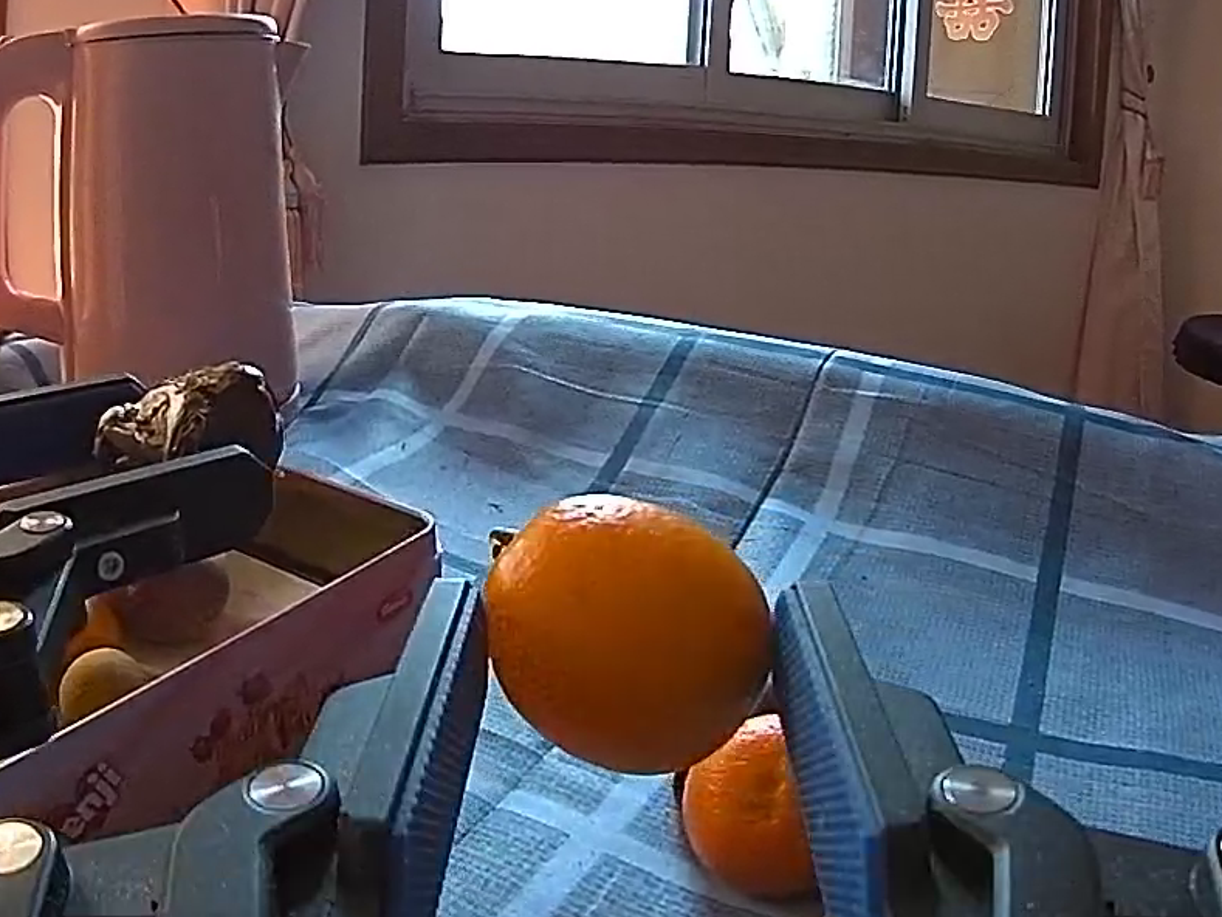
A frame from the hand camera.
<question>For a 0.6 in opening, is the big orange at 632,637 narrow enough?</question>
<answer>no</answer>
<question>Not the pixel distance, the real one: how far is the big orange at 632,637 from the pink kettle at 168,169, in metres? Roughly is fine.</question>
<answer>around 0.43 m</answer>
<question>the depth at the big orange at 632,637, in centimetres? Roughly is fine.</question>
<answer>around 11 cm</answer>
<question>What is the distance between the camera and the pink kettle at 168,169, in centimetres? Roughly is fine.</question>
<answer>around 44 cm</answer>
